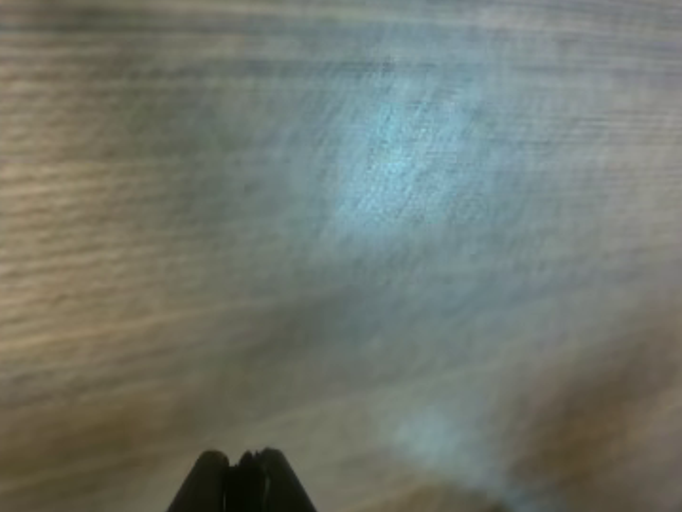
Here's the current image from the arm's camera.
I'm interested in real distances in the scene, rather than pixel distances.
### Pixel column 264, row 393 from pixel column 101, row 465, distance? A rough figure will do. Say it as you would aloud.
Three centimetres

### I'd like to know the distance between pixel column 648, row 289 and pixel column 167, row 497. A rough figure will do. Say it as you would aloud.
Fourteen centimetres

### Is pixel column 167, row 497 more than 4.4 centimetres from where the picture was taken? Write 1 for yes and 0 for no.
1

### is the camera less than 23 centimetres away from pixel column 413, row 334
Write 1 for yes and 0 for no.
1

